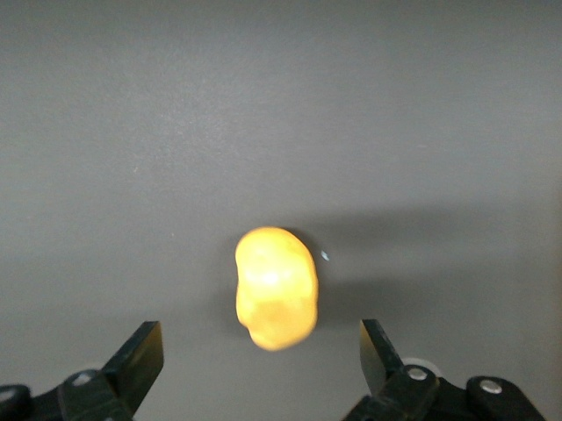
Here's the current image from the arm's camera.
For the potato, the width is 6.0 cm.
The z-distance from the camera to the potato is 23.9 cm.
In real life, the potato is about 9.1 cm long.
